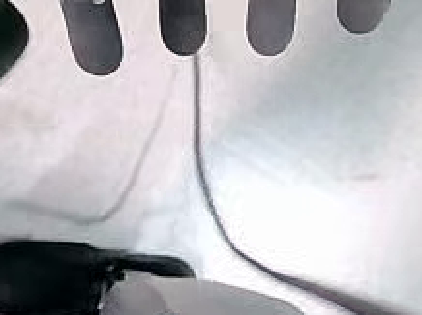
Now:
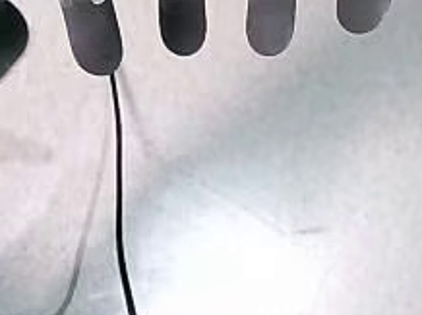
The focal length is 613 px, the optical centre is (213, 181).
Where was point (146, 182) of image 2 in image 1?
[219, 129]
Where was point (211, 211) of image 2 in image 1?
[278, 158]
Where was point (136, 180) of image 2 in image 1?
[211, 129]
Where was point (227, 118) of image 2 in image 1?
[293, 73]
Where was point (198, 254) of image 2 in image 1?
[266, 196]
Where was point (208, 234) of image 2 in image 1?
[274, 179]
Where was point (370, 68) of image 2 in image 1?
out of view
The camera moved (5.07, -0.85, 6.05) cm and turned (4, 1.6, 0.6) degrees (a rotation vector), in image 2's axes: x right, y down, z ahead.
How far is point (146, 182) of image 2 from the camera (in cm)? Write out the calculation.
Match in image 1: (219, 129)
Lens distortion: small
With the camera's turn undone = (219, 129) rotated by (-4, -1.6, -0.6) degrees = (202, 172)
Disparity in x = 202 - 146 = 56 px
Pixels from centre = 202 - 213 = -11 px
Depth = (focal length * move right - pixels from centre * move ahead) / disparity = (613 * 5.07 - (-11) * 6.05) / 56 = (3107.91 - (-66.55)) / 56 = 3174.46 / 56 = 56.7 cm
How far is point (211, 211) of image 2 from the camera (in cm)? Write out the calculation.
Match in image 1: (278, 158)
Lens distortion: small
With the camera's turn undone = (278, 158) rotated by (-4, -1.6, -0.6) degrees = (261, 200)
Disparity in x = 261 - 211 = 50 px
Pixels from centre = 261 - 213 = 48 px
Depth = (focal length * move right - pixels from centre * move ahead) / disparity = (613 * 5.07 - 48 * 6.05) / 50 = (3107.91 - 290.4) / 50 = 2817.51 / 50 = 56.4 cm
